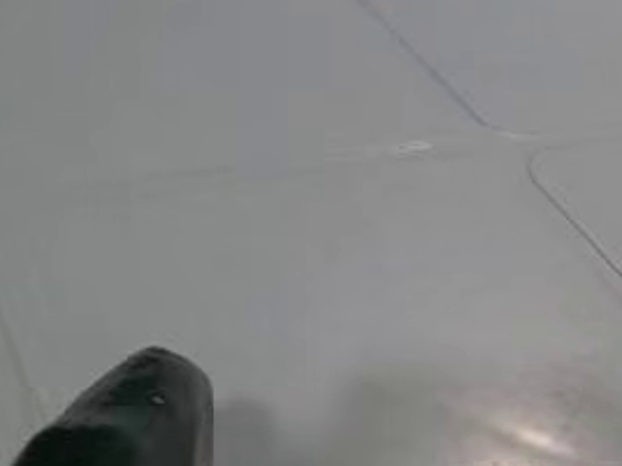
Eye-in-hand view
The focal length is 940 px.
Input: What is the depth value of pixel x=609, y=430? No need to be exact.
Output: 6 in
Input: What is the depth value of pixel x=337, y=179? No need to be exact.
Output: 8 in
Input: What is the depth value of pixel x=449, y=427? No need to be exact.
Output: 6 in
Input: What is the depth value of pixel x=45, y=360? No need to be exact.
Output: 6 in
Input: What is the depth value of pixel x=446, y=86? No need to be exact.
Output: 9 in
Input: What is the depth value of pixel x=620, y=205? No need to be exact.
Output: 8 in
